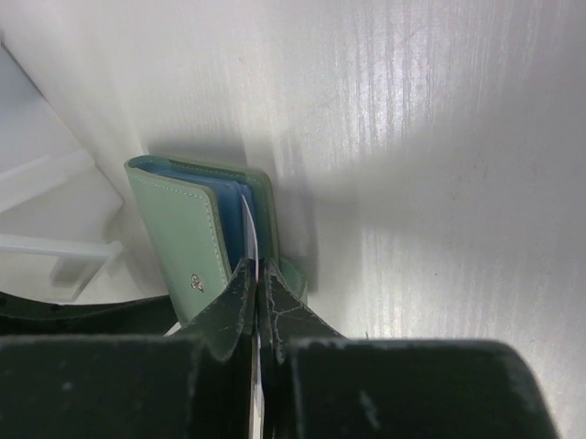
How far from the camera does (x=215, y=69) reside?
14.9cm

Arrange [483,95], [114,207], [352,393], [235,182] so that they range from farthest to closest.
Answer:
[114,207] → [235,182] → [483,95] → [352,393]

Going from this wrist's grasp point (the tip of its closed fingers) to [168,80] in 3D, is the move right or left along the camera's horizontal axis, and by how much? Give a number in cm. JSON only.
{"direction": "left", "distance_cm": 4.0}

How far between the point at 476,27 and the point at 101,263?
0.698ft

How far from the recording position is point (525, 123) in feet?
0.345

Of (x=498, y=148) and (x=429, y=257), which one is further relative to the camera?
(x=429, y=257)

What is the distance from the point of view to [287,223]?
0.556 ft

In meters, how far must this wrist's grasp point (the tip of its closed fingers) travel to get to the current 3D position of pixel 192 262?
0.045

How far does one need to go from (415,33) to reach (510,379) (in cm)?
9.9

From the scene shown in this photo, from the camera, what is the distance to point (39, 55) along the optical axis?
0.684 feet

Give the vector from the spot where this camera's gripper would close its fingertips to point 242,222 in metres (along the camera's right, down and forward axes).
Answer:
(-0.007, -0.016, 0.013)

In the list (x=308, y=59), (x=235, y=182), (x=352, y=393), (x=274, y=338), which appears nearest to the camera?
(x=352, y=393)

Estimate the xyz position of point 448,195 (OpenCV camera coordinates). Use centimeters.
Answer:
(4.7, -0.7, 12.6)

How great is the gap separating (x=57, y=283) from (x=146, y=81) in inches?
6.65

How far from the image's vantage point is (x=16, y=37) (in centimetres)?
21.3

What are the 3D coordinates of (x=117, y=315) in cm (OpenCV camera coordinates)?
(-10.9, 6.0, 23.7)

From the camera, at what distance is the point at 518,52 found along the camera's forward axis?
99 mm

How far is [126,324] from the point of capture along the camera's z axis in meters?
0.240

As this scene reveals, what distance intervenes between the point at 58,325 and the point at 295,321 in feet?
0.677

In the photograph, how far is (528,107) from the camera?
0.103 m

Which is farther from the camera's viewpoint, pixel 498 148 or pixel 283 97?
pixel 283 97

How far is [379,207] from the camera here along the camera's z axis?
0.462 ft

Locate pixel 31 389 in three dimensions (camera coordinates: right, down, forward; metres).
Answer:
(-0.021, 0.014, 0.030)

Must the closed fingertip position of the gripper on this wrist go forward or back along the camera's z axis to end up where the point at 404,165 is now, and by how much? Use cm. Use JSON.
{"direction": "back", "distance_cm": 2.1}

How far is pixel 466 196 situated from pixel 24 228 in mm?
208

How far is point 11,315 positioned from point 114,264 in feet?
0.265
